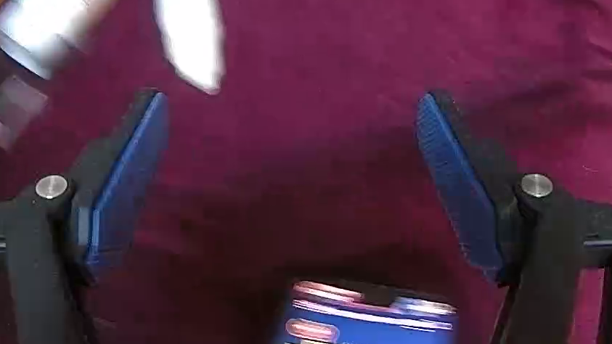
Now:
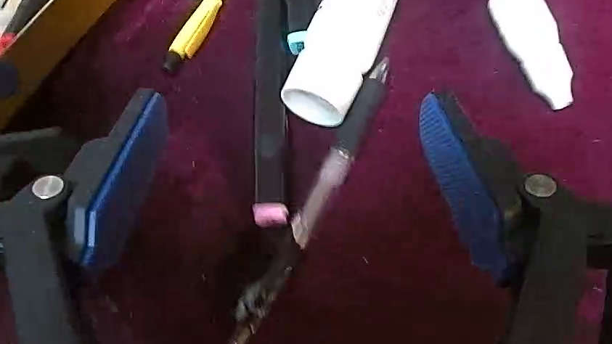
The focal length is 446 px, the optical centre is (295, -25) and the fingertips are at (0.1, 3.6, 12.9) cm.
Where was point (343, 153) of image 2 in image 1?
[37, 90]
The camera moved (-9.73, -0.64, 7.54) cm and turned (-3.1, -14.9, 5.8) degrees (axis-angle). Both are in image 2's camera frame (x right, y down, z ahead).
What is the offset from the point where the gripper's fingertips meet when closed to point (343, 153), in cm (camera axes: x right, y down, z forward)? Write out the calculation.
Match in image 1: (37, 90)
Lens distortion: too large to triangulate
Estimated depth ≈ 17.2 cm
Right of the camera ≈ 2.0 cm
Down from the camera ≈ 7.3 cm
From the fingertips = (right, down, depth) − fingertips = (2.0, 7.3, 17.2) − (0.1, 3.6, 12.9) = (1.9, 3.7, 4.3) cm
Between the fingers? no
